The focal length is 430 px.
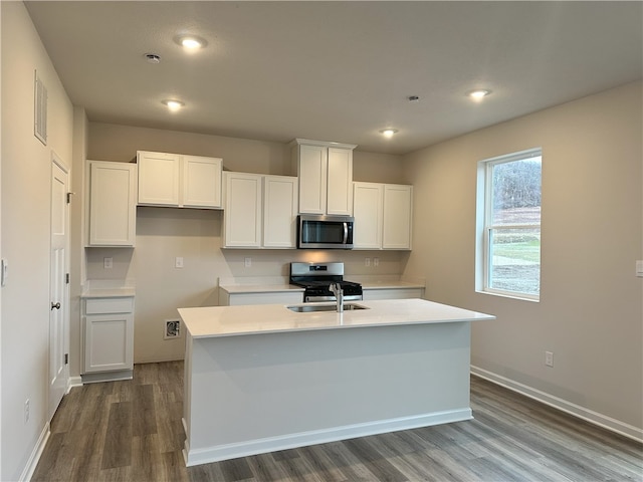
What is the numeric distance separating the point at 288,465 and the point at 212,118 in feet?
10.5

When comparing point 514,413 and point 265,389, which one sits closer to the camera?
point 265,389

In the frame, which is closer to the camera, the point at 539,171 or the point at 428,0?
the point at 428,0

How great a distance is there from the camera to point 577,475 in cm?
255

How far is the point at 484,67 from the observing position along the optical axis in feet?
9.57

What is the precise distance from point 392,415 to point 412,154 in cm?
360

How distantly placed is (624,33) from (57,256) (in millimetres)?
4040

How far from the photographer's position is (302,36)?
8.25 feet

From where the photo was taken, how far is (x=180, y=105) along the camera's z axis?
12.6 feet

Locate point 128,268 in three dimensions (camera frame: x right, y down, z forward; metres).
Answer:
(-2.09, 0.30, 4.63)

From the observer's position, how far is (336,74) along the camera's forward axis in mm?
3084

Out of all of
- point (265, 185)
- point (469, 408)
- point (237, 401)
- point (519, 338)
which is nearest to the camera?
point (237, 401)

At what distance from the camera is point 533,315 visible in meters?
3.87

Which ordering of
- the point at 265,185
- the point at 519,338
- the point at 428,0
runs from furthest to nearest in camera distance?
the point at 265,185, the point at 519,338, the point at 428,0

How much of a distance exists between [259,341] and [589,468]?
2.18 m

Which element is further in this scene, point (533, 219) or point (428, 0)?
point (533, 219)

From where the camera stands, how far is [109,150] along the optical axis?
453 cm

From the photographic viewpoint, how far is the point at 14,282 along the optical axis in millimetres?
2166

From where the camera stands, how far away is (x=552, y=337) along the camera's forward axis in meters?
3.70

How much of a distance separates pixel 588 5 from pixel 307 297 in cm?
352

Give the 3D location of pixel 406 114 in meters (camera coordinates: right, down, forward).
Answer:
(0.80, -1.18, 4.03)

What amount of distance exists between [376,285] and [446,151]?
5.93 ft

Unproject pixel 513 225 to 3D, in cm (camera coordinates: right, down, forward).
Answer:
(188, -15, 420)
